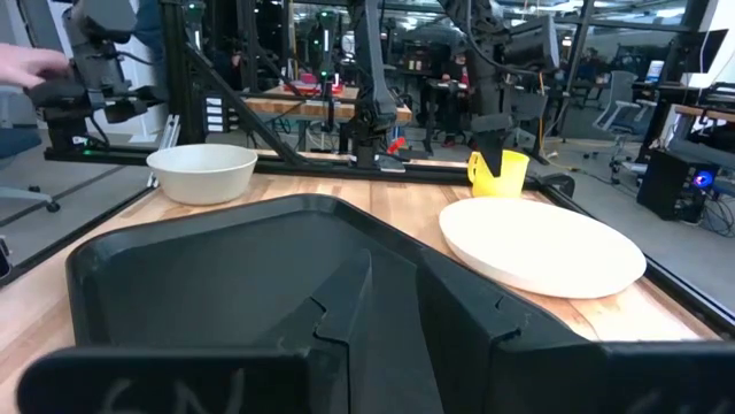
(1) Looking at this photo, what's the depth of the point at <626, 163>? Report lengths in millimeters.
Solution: 3580
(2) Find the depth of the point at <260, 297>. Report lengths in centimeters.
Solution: 38.4
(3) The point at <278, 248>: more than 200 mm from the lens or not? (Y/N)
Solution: Y
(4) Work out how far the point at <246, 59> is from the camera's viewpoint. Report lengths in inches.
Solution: 71.6
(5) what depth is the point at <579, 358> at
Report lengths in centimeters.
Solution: 3.9
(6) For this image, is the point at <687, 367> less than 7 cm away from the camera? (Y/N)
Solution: Y
